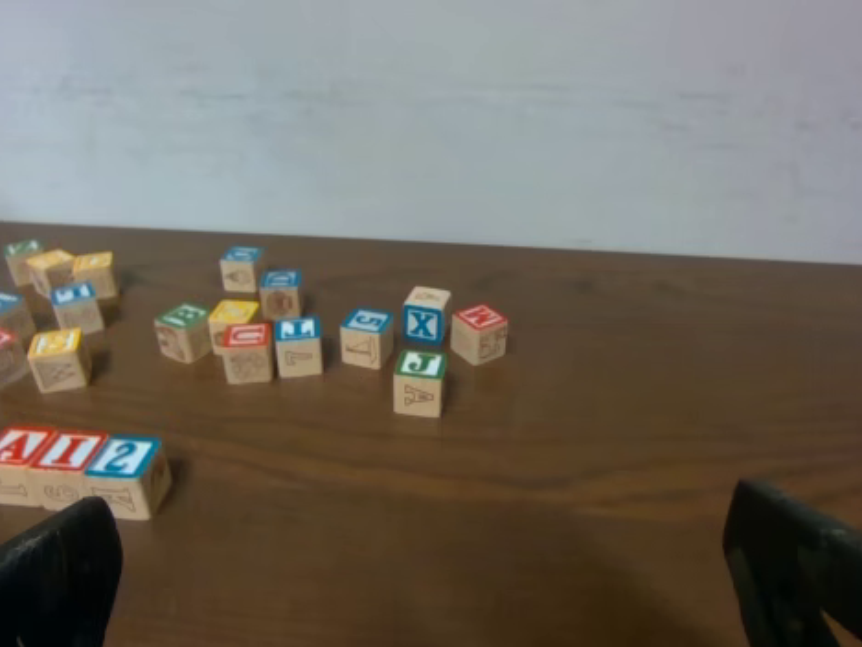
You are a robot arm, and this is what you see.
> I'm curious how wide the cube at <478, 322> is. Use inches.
Roughly 1.5 in
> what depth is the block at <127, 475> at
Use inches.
Roughly 11.5 in
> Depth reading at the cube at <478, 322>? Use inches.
Roughly 16.7 in
